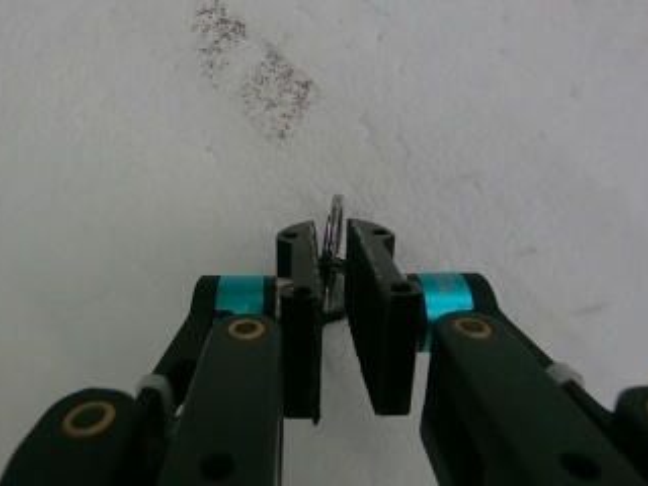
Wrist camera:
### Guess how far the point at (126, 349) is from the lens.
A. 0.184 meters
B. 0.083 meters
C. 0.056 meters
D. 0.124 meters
D

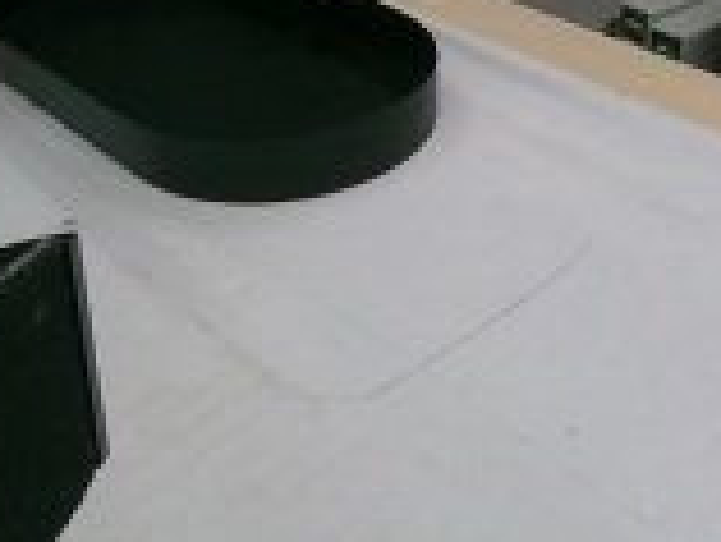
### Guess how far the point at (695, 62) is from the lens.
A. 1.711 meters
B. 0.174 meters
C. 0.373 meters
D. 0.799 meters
A

